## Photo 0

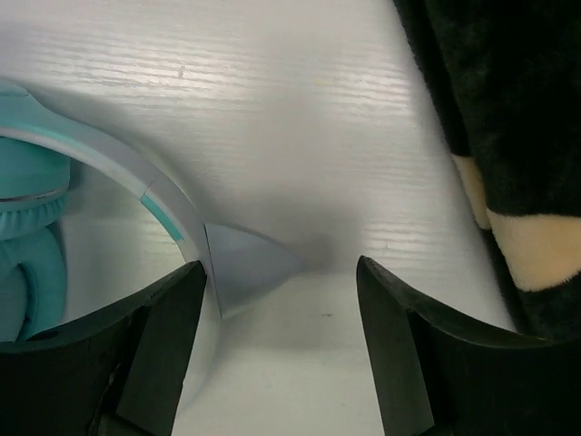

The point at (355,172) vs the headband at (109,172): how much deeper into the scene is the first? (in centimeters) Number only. 3.6
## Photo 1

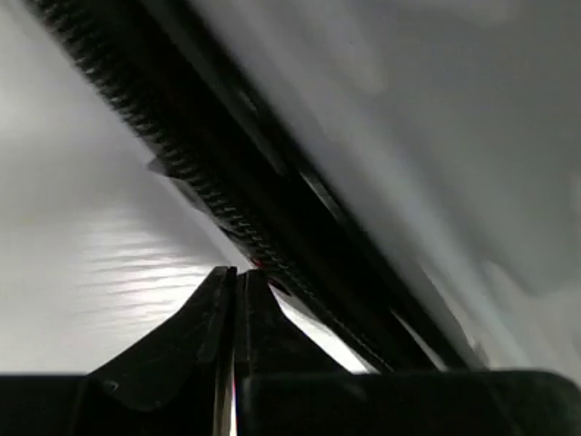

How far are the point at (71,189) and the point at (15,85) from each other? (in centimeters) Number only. 3.7
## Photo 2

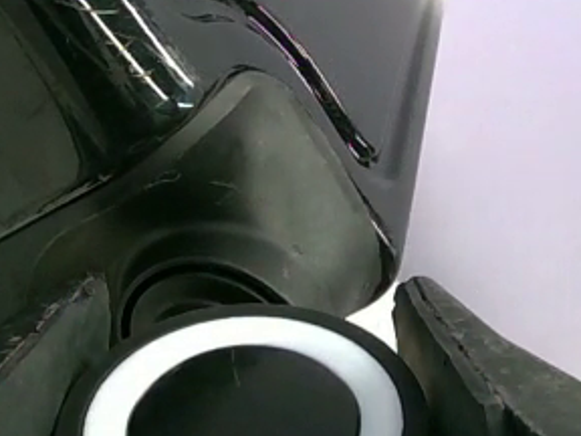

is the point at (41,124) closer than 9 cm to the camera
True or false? false
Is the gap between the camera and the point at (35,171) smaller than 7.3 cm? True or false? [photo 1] false
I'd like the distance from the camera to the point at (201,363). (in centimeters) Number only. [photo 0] 18.4
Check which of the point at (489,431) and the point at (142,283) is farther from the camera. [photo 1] point at (142,283)
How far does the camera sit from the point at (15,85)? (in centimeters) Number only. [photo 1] 17.6
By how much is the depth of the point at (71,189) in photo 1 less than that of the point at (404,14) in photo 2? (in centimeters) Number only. 10.5
